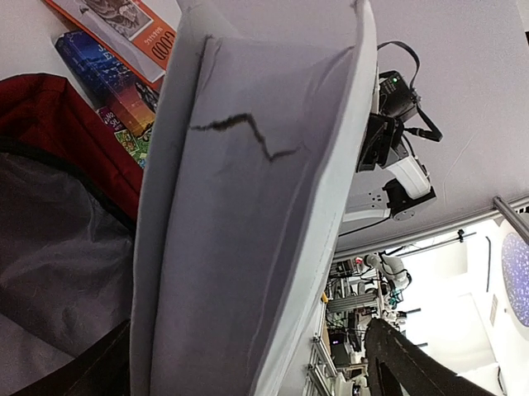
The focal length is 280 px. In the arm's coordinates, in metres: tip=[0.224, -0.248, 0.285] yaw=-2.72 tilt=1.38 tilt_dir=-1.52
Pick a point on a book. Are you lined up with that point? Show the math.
Book: at (107, 77)
Where the gripper would land if lowered vertically: (34, 329)
Offset right in the image ≈ -0.062 m (measured parallel to the ground, though from here the point appears right of the landing spot)
Offset up in the image ≈ 0.338 m
Image right, in the arm's axes = (cos(yaw), sin(yaw)) = (cos(-2.72), sin(-2.72)) = (-0.912, -0.409)
Image up, in the arm's axes = (-sin(yaw), cos(yaw)) = (0.409, -0.912)
Move = offset right × image right + offset up × image up = -0.062 × (-0.912, -0.409) + 0.338 × (0.409, -0.912) = (0.195, -0.283) m
New position = tip + move = (0.224, -0.248) + (0.195, -0.283) = (0.419, -0.531) m
Distance to move = √(0.195² + (-0.283)²) = 0.344 m
Lined up (within 0.02 m)? 0.344 ≥ 0.02, so no
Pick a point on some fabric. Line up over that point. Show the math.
Fabric: at (45, 115)
Where the gripper would land if lowered vertically: (34, 329)
Offset right in the image ≈ -0.094 m (measured parallel to the ground, though from here the point appears right of the landing spot)
Offset up in the image ≈ 0.185 m
Image right, in the arm's axes = (cos(yaw), sin(yaw)) = (cos(-2.72), sin(-2.72)) = (-0.912, -0.409)
Image up, in the arm's axes = (-sin(yaw), cos(yaw)) = (0.409, -0.912)
Move = offset right × image right + offset up × image up = -0.094 × (-0.912, -0.409) + 0.185 × (0.409, -0.912) = (0.161, -0.130) m
New position = tip + move = (0.224, -0.248) + (0.161, -0.130) = (0.385, -0.378) m
Distance to move = √(0.161² + (-0.130)²) = 0.207 m
Lined up before the move (within 0.02 m)? 0.207 ≥ 0.02, so no
